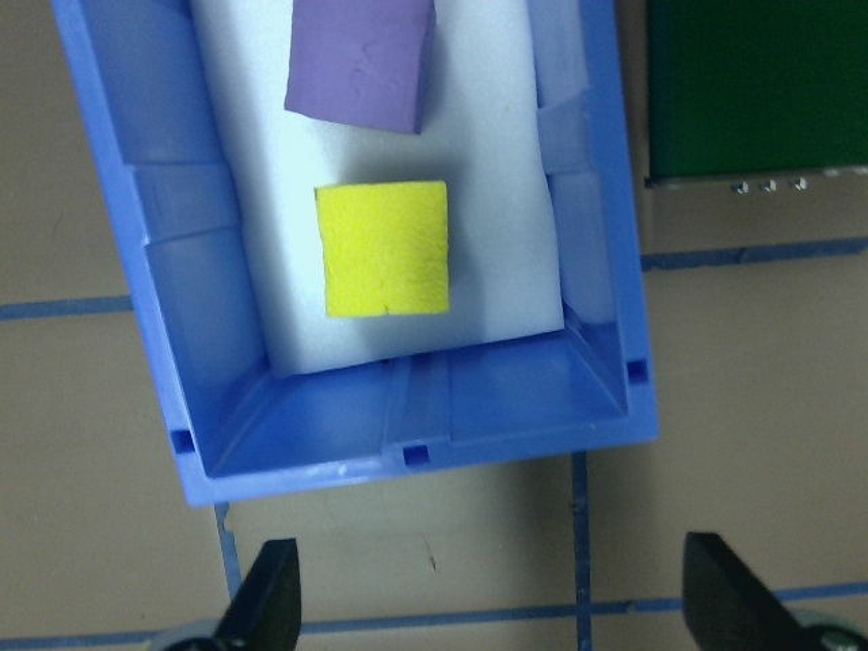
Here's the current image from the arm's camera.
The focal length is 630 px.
Give the depth of the yellow block located at (384, 248) relative to the camera. Report lengths in centimetres. Leave out the unit.
30.5
Find the true width of the yellow block located at (384, 248). Report lengths in centimetres. Leave out the unit.
6.1
Give me the range from the camera to the purple block located at (360, 61). Report lengths in centimetres. Leave out the unit.
30.0
